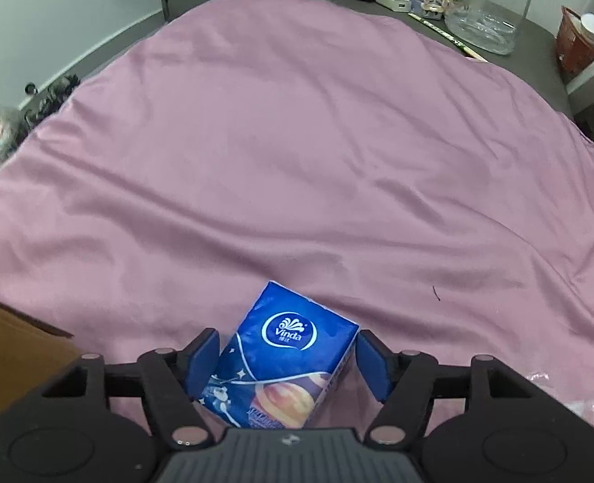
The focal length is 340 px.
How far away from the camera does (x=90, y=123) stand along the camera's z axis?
227 mm

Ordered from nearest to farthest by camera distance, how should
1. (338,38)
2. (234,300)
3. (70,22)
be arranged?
1. (234,300)
2. (338,38)
3. (70,22)

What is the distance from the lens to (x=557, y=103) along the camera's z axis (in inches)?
13.00

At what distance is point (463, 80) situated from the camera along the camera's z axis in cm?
25.9

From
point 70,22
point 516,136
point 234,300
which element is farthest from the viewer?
point 70,22

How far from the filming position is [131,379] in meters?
0.082

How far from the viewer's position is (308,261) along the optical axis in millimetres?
176

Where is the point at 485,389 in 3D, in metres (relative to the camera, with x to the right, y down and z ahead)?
(0.048, 0.037, 0.070)

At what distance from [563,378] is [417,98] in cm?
22.8

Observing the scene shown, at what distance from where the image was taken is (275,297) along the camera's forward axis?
0.157 meters

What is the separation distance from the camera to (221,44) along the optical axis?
0.273 m

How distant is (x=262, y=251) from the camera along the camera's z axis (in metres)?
0.176

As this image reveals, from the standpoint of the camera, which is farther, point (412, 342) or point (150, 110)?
point (150, 110)

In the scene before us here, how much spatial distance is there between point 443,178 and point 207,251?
156 mm

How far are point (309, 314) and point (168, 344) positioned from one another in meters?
0.073

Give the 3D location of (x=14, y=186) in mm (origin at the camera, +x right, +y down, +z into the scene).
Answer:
(-228, -48, 199)

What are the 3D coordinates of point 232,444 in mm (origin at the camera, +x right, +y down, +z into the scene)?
(-12, 38, 55)

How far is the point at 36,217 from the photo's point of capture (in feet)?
0.611

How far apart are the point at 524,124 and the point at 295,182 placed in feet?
0.732

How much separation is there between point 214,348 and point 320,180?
0.119 meters

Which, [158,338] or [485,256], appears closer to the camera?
[158,338]

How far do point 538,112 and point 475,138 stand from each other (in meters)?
0.103

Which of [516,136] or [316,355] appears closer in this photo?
[316,355]
